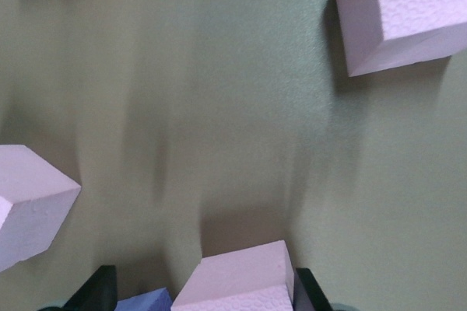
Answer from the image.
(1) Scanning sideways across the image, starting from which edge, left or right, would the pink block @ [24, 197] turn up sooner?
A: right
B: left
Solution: B
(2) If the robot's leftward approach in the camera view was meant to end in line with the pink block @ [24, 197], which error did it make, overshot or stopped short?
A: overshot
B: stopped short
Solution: B
